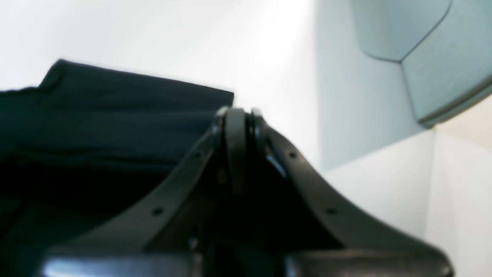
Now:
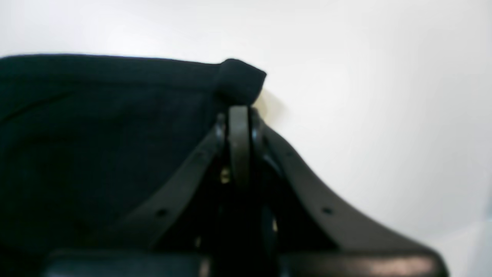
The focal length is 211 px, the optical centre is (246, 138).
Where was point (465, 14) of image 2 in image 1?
[281, 84]
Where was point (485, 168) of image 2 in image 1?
[307, 153]
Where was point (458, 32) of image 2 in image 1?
[279, 92]
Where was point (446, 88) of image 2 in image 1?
[278, 118]
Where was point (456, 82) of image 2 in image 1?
[282, 114]
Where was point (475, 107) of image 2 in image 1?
[295, 124]
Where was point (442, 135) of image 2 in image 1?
hidden
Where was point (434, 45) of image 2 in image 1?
[268, 99]
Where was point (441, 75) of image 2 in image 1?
[274, 112]
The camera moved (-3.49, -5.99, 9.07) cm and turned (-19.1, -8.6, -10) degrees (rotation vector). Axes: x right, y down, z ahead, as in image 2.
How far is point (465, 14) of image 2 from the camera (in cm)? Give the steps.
Match in image 1: (281, 84)
Lens distortion: too large to triangulate
Estimated depth ≈ 12.3 cm
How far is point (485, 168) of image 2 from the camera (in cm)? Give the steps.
Match in image 1: (307, 153)
Lens distortion: too large to triangulate
Estimated depth ≈ 11.7 cm
